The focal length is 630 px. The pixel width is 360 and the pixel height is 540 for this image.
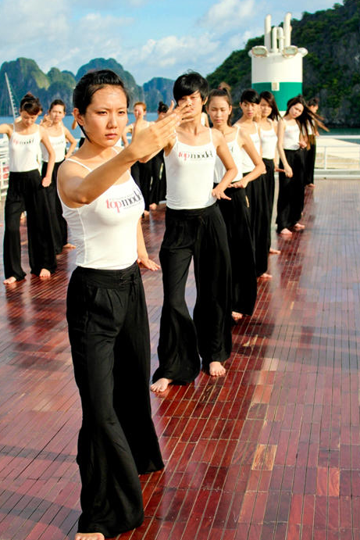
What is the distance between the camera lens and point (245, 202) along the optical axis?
5.77m

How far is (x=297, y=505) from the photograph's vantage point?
3.01 m

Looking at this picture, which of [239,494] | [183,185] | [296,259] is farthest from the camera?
[296,259]

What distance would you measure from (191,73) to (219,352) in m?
2.01

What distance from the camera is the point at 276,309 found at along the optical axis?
6.10 metres

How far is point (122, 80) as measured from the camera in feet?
8.64

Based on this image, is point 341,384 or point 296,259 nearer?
point 341,384

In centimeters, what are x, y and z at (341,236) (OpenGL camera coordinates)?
(242, 50, -944)

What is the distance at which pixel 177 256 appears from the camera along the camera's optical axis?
4.36 metres

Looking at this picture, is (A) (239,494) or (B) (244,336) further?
(B) (244,336)

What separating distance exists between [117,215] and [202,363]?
2452mm

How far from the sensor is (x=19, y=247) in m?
7.37

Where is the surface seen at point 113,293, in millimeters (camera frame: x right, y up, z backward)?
(-287, -101, -2721)

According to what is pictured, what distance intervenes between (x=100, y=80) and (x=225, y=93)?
2731mm

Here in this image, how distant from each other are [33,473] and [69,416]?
632 millimetres

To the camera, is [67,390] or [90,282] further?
[67,390]

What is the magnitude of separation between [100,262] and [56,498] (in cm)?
130

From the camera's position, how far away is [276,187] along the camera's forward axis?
1538 cm

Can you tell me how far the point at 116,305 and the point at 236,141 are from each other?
3.23m

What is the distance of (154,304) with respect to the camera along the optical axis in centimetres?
639

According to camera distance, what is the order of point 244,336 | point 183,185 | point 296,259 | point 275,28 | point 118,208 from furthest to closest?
point 275,28 → point 296,259 → point 244,336 → point 183,185 → point 118,208

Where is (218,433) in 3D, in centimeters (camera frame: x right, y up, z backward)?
(23, -97, -375)

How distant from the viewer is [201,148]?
4219mm
